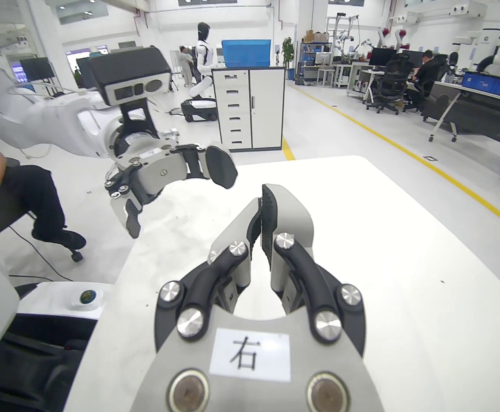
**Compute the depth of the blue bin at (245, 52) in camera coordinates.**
190.0 centimetres

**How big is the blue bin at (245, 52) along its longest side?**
49.5 centimetres

